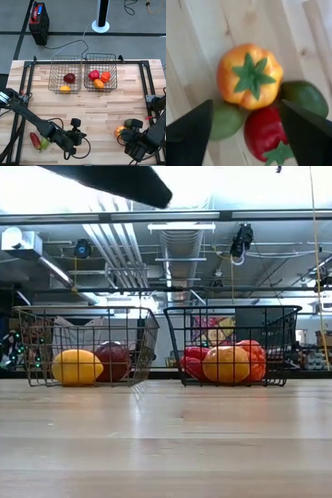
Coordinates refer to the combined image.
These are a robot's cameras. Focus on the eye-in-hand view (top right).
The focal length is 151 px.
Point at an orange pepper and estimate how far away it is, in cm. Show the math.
Pixel: (249, 75)
Edges: (218, 64), (278, 87)
Apparent span = sqrt((278 - 218)**2 + (87 - 64)**2) = 64 px
True span ~ 7.4 cm
Depth = focal length * true span / apparent span = 151 * 7.4 / 64 = 17.5 cm
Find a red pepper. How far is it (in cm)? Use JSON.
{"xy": [264, 133], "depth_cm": 17.5}
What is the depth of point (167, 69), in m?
0.208
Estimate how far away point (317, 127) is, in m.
0.066
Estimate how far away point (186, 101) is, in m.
0.215
